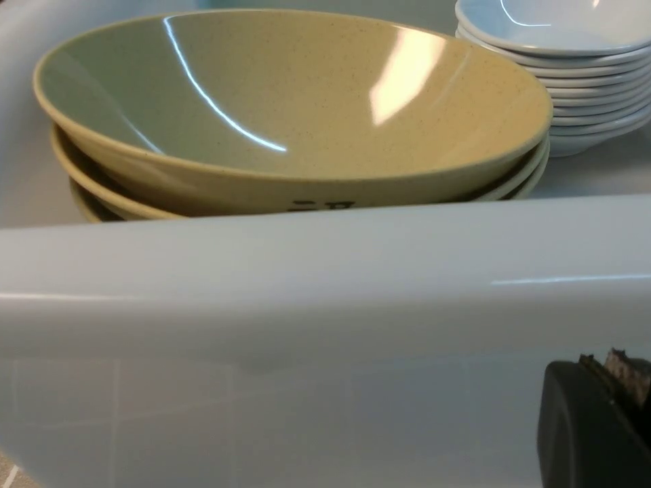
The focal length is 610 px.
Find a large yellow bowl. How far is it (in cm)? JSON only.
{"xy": [245, 110], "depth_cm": 33.8}
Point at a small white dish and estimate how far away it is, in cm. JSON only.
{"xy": [540, 28], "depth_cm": 41.9}
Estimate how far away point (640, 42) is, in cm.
34.9
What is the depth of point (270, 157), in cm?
33.0
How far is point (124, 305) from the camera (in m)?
0.122
